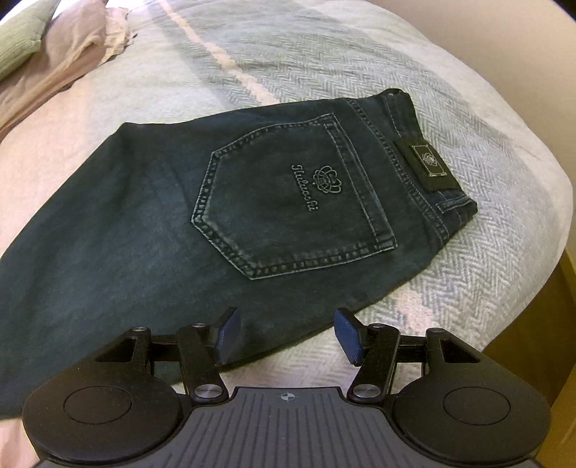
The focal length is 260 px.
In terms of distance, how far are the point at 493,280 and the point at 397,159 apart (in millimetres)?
159

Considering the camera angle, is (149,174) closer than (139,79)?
Yes

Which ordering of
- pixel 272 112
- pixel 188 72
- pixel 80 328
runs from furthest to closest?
pixel 188 72 > pixel 272 112 > pixel 80 328

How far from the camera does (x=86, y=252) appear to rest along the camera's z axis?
19.9 cm

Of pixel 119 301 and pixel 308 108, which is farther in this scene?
pixel 308 108

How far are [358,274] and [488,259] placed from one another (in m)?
0.149

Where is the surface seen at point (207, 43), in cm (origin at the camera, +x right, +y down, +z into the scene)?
(-15.1, -41.6, 40.3)

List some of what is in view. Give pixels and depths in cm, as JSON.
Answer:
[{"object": "jeans", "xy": [288, 201], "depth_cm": 21.5}]

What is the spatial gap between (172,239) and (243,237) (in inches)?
2.36

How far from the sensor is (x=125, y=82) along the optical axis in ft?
1.197

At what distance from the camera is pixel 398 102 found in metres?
0.263

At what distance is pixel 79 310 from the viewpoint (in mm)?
181

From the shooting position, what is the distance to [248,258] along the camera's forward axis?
19.6 centimetres

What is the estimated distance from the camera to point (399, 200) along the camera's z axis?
0.219 meters

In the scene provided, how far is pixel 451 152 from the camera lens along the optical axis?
0.265 metres

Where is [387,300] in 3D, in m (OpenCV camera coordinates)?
(0.084, 0.042, 0.193)

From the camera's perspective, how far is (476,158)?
0.263 m

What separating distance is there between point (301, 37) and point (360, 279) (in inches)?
18.44
